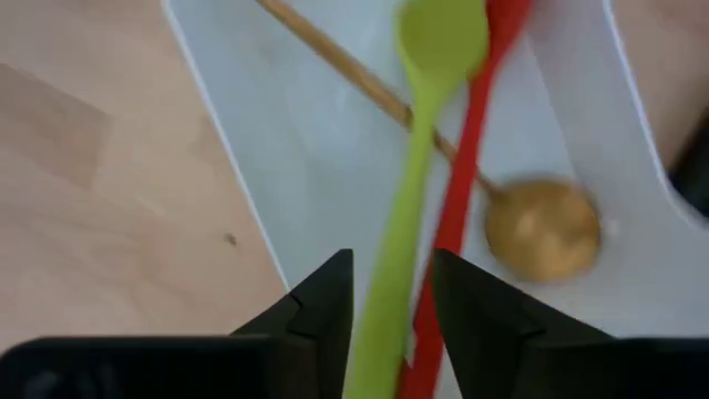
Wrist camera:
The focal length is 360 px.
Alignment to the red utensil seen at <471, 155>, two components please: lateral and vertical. Right: 1.5 inches / up: 0.8 inches
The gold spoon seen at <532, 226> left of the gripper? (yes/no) No
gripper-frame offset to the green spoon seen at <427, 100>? Right: 0.8 inches / up: 1.7 inches / forward: 2.5 inches
